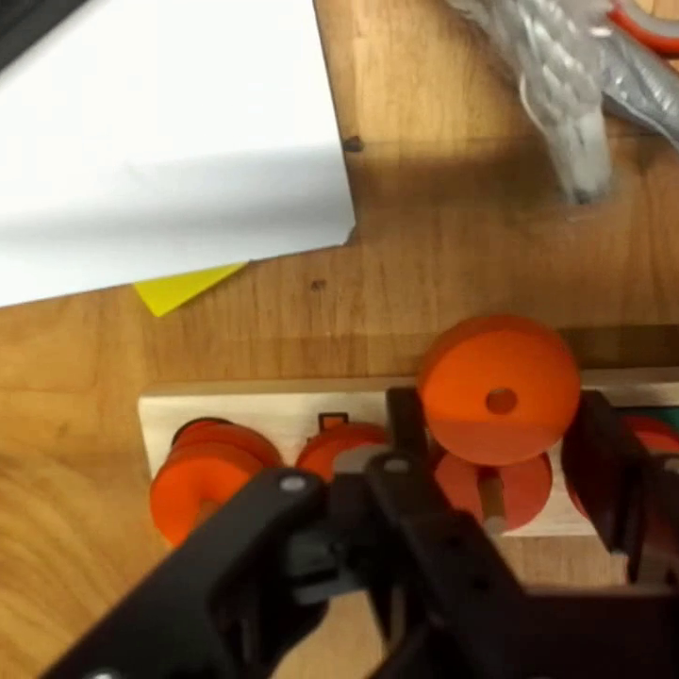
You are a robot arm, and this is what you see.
For grasp planning: is the width of the orange disc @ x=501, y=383 more than 8cm?
no
How must the orange token @ x=471, y=482 translate in the camera frame (left/right, up/down, forward/back) to arrive where the orange disc @ x=501, y=383 is? Measure in cm.
right: 0.4cm / up: 2.6cm / back: 2.1cm
